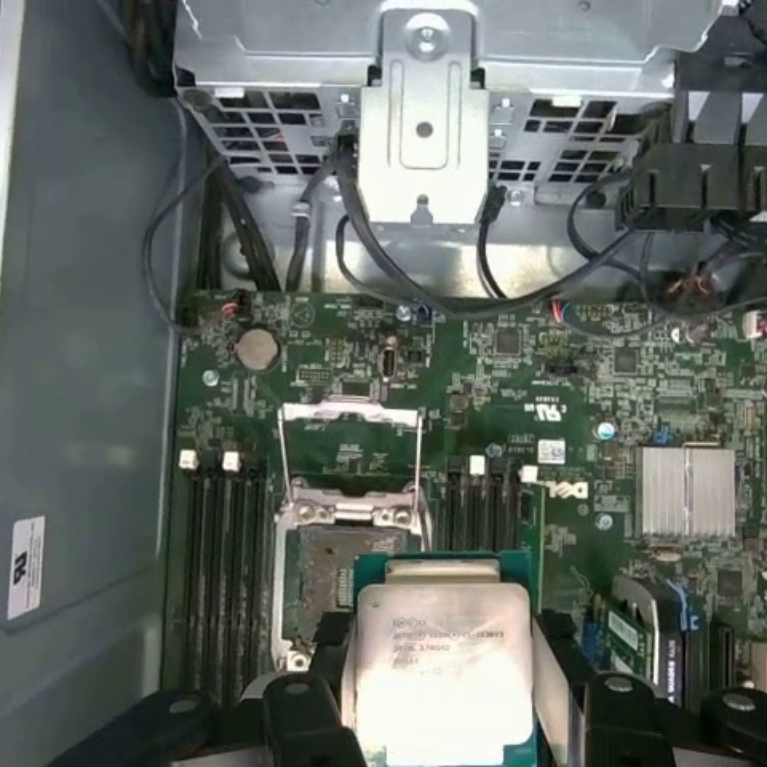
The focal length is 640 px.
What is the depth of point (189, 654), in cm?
30.2
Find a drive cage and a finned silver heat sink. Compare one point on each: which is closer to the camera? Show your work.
Drive cage: pixel (429, 96), depth ≈ 23.8 cm
Finned silver heat sink: pixel (686, 488), depth ≈ 29.8 cm
Compare the depths: 23.8 < 29.8
Closer to the camera: drive cage
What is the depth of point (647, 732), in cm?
9.5
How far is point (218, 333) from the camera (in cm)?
31.6
